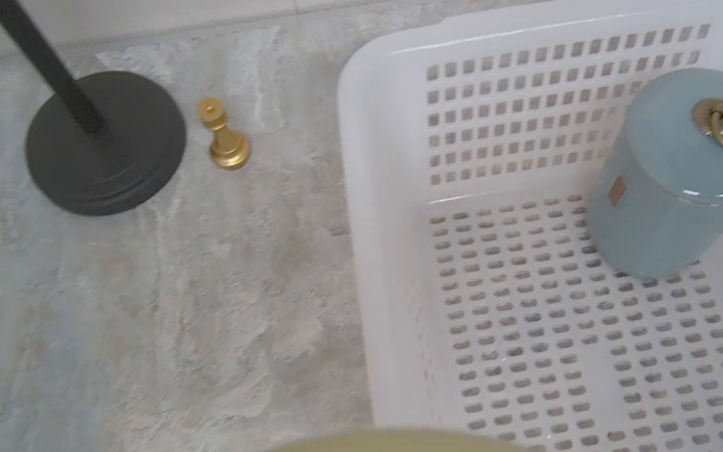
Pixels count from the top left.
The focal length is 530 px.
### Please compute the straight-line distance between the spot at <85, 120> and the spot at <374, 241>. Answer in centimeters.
It's about 25.6 cm.

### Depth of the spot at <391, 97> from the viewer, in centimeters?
The depth is 30.8 cm.

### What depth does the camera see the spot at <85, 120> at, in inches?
Roughly 15.8 in.

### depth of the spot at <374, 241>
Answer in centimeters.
24.6 cm.

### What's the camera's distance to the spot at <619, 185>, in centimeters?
Somewhere near 28.8 cm.

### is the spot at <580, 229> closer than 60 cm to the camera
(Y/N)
Y.

